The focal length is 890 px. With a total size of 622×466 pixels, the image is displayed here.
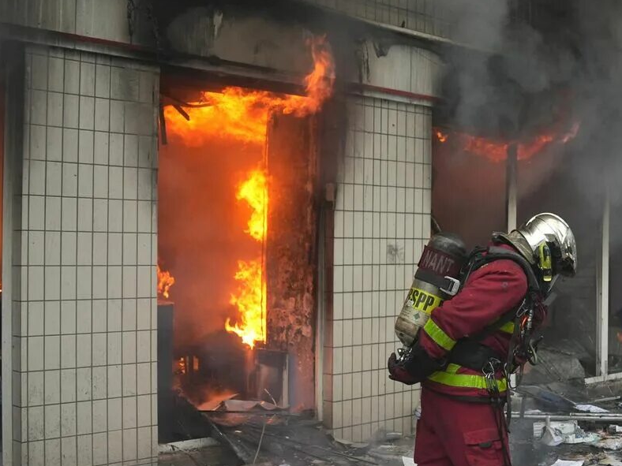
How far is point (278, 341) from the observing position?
727 cm

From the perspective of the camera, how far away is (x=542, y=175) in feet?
29.7

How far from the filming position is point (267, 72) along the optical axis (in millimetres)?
6414

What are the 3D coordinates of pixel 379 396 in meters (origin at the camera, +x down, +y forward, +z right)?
(1.28, 6.99, 0.54)

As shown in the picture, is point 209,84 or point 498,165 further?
point 498,165

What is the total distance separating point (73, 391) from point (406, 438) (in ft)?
8.77

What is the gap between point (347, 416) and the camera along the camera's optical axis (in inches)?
268

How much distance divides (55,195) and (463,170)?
4.67 m

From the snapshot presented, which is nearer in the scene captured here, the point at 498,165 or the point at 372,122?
the point at 372,122

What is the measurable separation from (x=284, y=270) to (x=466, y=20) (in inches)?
102

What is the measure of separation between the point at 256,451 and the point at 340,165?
2178 mm

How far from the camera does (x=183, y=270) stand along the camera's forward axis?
795 cm

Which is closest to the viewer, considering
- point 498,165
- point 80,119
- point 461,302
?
point 461,302

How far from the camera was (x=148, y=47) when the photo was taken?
19.2 ft

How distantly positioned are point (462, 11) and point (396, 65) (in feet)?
2.92

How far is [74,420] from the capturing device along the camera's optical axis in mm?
5626

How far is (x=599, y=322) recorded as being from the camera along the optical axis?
9287mm

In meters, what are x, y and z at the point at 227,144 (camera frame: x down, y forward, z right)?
(-0.72, 7.57, -0.66)

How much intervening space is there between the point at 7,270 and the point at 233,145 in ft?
8.09

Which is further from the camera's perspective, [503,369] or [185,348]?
[185,348]

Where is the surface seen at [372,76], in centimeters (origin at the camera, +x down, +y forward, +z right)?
(-120, 689, 49)

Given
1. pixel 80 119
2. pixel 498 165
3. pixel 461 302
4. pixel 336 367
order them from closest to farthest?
pixel 461 302, pixel 80 119, pixel 336 367, pixel 498 165

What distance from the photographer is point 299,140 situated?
7.12 meters
